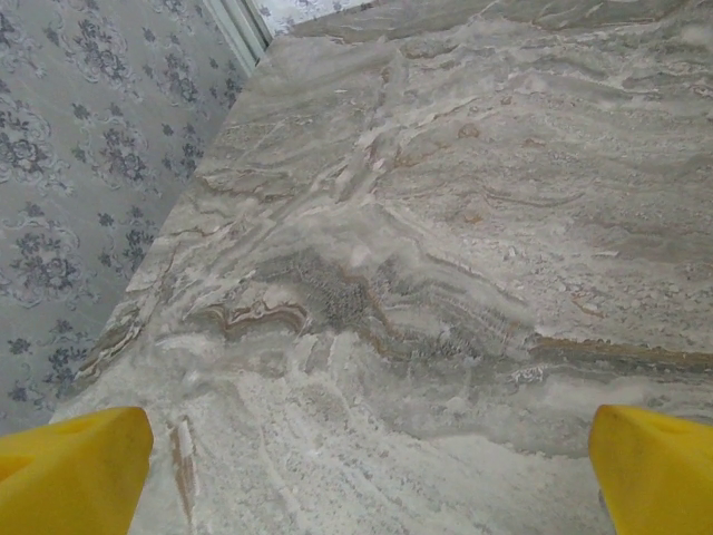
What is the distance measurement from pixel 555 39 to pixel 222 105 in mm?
357

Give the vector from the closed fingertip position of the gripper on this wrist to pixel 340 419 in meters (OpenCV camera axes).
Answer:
(-0.011, 0.033, 0.103)

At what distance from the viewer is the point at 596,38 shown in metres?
0.287

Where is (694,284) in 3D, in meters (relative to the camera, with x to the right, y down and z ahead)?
(0.134, 0.007, 0.174)

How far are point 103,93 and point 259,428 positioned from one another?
322mm

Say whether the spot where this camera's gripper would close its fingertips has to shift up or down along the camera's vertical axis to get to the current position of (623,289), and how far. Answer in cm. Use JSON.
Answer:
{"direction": "up", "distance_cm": 2.6}

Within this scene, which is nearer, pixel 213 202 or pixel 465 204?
pixel 465 204

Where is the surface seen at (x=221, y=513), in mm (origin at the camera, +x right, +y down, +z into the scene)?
(-62, 107, 189)

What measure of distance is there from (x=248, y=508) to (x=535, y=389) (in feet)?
0.428

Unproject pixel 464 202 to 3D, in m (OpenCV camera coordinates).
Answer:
(0.057, -0.037, 0.244)

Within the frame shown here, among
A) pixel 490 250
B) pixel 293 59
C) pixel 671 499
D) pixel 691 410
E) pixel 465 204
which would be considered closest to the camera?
pixel 671 499

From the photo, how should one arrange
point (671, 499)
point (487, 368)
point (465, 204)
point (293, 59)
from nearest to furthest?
point (671, 499) → point (487, 368) → point (465, 204) → point (293, 59)

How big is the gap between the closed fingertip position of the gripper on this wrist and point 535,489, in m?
0.095

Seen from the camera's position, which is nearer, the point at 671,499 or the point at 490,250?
the point at 671,499

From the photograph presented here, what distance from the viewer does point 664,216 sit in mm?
196

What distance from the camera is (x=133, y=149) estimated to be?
1.279ft

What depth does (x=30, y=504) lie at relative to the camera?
63 millimetres

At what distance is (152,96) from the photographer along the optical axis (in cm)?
41.0

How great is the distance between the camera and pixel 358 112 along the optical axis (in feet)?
1.109

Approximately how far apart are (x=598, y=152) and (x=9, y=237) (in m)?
0.377

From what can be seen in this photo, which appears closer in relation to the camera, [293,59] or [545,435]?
[545,435]

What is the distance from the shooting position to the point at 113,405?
0.820 ft

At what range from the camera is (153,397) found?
0.795 ft

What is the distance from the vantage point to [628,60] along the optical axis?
0.865ft

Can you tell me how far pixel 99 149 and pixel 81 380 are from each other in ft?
0.641

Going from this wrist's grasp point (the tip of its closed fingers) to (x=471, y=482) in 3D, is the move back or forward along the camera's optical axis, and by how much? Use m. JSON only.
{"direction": "forward", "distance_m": 0.069}

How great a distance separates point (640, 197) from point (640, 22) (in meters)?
0.154
